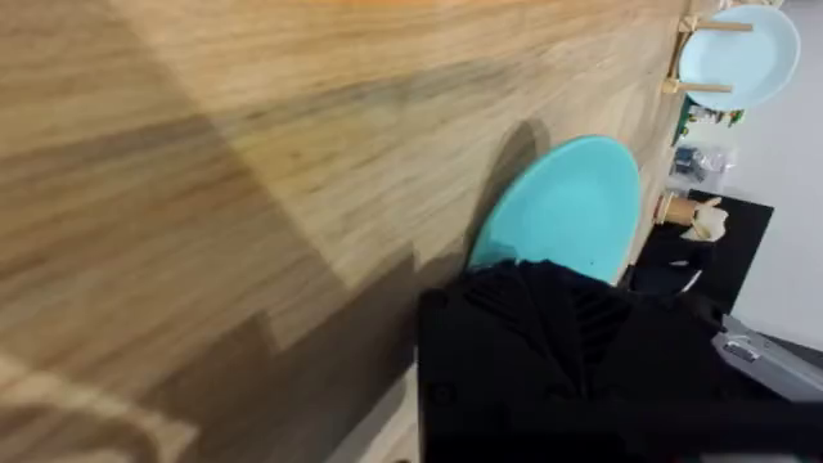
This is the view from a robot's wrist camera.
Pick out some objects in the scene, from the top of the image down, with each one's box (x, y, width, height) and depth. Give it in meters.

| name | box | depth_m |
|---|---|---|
| light blue plate | [679, 5, 121, 106] | 0.533 |
| light blue plate | [469, 136, 171, 146] | 0.192 |
| clear plastic bag | [669, 143, 68, 50] | 2.463 |

